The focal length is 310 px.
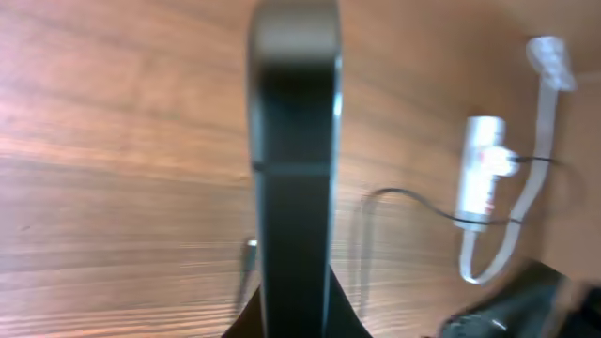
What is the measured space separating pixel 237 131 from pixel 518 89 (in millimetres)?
629

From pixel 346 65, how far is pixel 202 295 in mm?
312

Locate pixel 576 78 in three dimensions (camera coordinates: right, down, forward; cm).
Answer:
(68.7, -22.9, 75.4)

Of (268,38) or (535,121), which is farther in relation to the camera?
(535,121)

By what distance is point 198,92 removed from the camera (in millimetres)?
290

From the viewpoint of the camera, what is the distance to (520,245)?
686mm

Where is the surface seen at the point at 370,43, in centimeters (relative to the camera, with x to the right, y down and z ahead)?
(9.2, -16.8, 40.5)

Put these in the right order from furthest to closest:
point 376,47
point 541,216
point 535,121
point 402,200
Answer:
point 541,216, point 535,121, point 402,200, point 376,47

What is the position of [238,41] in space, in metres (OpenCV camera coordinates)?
(-0.064, -0.130, 0.308)

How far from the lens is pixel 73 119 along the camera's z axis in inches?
9.41

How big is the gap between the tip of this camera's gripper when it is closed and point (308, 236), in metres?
0.048

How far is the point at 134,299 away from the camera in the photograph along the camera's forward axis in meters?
0.270

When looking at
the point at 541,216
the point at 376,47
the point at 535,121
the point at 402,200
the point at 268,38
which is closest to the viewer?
the point at 268,38

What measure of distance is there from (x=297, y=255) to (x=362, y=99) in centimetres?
37.3

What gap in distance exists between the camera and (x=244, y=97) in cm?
31.5

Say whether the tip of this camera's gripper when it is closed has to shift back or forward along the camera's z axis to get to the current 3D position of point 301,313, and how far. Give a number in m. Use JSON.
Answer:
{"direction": "back", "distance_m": 0.036}

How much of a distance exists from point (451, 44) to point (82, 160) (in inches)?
21.08

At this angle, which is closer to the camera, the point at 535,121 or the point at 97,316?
the point at 97,316

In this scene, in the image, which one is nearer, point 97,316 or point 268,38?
point 268,38

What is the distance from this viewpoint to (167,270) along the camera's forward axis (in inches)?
11.18

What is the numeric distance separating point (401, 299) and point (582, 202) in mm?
576

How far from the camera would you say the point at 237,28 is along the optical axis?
1.008 feet

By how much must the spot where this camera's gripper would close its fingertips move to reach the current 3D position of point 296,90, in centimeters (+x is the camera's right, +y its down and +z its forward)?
(0.0, -4.5, -5.1)

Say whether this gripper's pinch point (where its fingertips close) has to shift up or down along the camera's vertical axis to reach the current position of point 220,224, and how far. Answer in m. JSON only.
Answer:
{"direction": "down", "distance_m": 0.022}

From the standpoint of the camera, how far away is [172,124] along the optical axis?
27.9cm

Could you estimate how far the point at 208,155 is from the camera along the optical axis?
29.9 centimetres

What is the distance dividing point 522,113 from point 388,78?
42.2 centimetres
